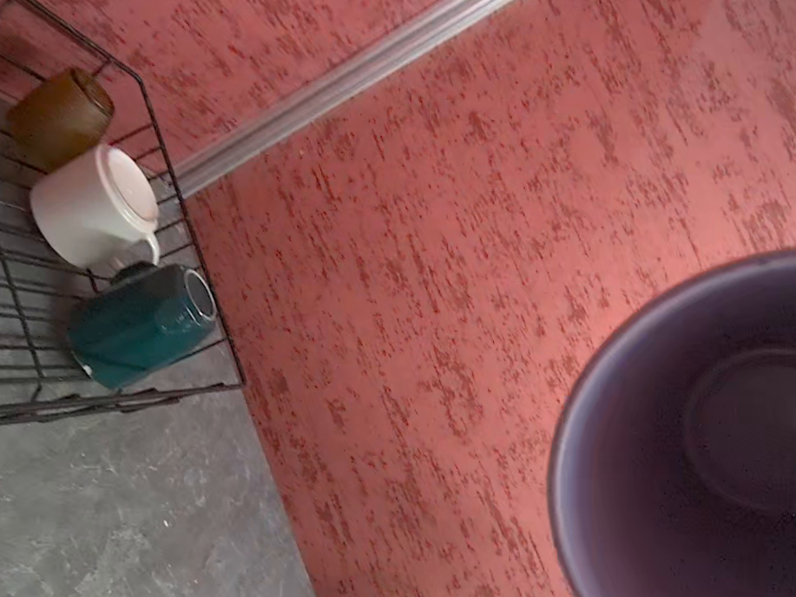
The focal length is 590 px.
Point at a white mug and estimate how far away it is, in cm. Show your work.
Position in the image: (91, 199)
Opposite edges: (31, 210), (156, 202)
Size in pixels = sqrt((156 - 31)^2 + (210 - 202)^2) = 125 px
True size ≈ 11.0 cm
Depth = focal length * true size / size in pixels = 590 * 11.0 / 125 = 51.9 cm
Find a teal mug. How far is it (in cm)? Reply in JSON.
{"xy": [149, 318], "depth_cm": 50.5}
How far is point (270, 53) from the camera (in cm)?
75.0
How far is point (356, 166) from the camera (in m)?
0.869
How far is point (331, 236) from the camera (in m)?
0.884
